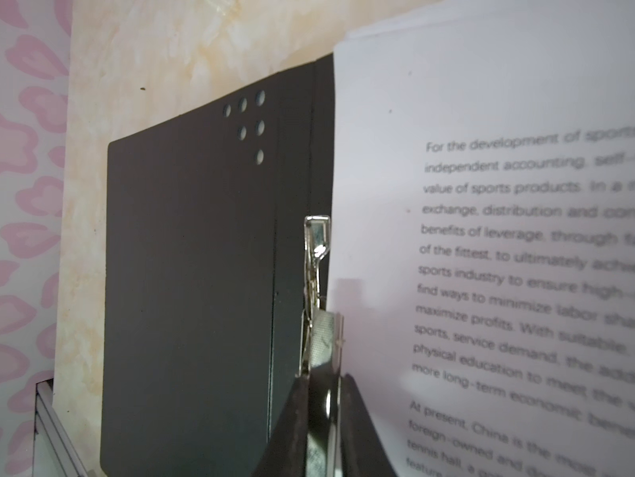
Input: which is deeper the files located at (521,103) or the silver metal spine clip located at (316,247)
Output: The silver metal spine clip.
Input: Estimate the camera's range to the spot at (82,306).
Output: Approximately 32.1cm.
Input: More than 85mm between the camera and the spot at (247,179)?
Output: Yes.
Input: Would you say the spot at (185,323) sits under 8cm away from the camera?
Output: No.
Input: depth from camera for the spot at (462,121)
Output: Approximately 8.7cm.
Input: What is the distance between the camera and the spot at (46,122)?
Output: Approximately 41.8cm.
